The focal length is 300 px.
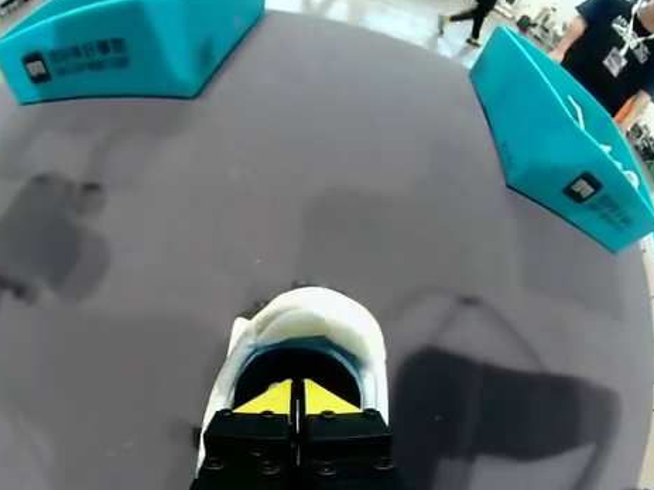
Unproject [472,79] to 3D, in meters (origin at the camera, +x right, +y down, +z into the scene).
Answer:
(0.283, -0.320, 0.457)

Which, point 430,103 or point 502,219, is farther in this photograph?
point 430,103

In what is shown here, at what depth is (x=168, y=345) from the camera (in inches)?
7.35

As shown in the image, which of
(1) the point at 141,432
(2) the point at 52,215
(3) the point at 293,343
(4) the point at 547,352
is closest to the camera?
(3) the point at 293,343

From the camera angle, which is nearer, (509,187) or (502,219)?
(502,219)

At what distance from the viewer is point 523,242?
1.024 feet

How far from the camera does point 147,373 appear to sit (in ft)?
0.569

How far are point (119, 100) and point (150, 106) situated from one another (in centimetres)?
5.6

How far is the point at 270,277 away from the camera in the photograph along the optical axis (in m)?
0.226

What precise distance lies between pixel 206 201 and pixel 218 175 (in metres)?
0.029

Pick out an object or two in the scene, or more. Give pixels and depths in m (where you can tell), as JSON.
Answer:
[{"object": "teal shoebox", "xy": [132, 31]}, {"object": "shoe", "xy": [308, 314], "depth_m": 0.110}]

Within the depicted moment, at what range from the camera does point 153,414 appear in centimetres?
16.2

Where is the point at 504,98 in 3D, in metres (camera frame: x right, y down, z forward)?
(0.276, -0.230, 0.356)

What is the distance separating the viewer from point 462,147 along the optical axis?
0.353 metres

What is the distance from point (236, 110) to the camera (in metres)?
0.294

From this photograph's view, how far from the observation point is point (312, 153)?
0.942ft

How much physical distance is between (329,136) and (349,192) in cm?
7.4

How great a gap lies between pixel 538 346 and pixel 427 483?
7.61 inches
